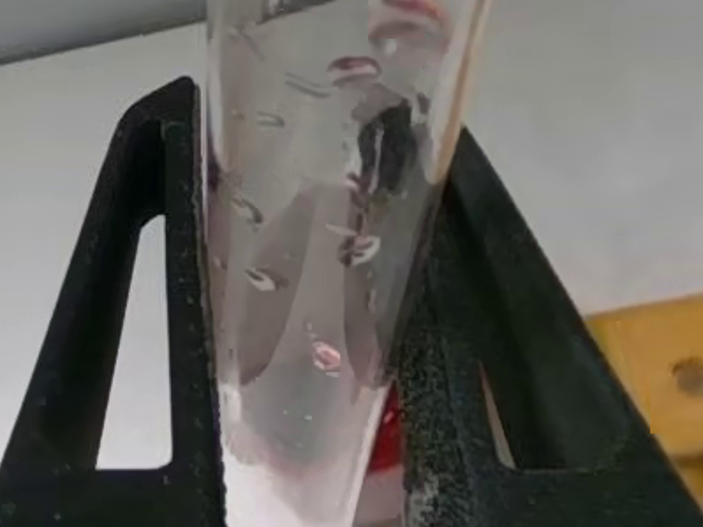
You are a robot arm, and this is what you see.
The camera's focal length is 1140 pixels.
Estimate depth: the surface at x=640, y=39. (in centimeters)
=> 43.1 cm.
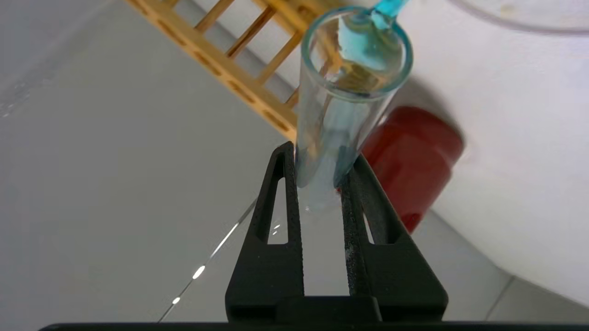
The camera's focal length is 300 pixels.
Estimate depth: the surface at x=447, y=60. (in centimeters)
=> 17.8 cm.
